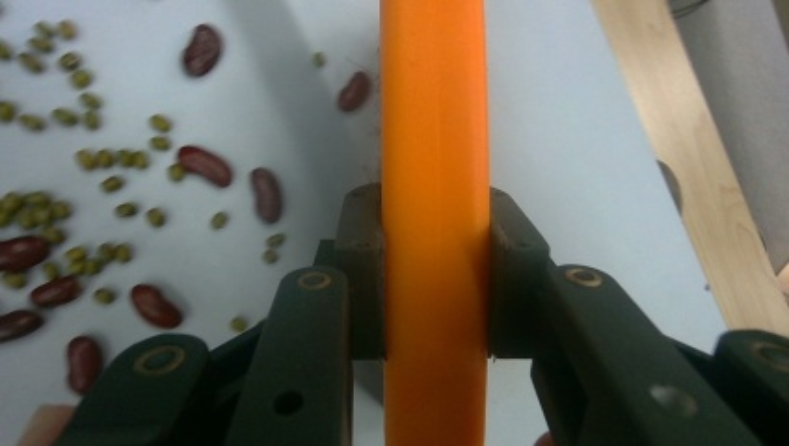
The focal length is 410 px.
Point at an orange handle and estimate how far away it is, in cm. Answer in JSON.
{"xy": [434, 91], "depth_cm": 7.0}
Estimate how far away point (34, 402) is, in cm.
10.6
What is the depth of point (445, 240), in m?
0.070
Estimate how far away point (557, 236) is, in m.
0.187
